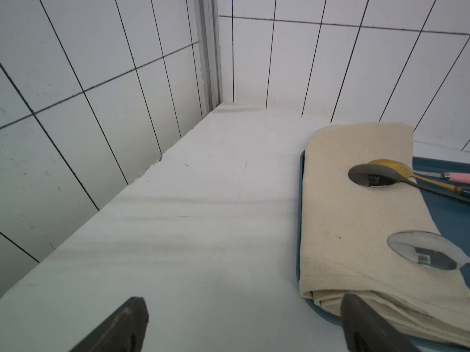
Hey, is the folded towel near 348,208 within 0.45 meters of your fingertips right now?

yes

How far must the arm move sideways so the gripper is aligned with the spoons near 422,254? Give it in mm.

right 169 millimeters

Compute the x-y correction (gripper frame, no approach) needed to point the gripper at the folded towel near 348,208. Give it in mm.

right 123 millimeters / down 36 millimeters

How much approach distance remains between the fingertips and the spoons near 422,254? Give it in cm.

about 7.9 centimeters

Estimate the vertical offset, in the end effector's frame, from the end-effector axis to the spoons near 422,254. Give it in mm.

down 50 millimeters

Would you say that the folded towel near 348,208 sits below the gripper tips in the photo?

no

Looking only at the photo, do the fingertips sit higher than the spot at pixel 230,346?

yes

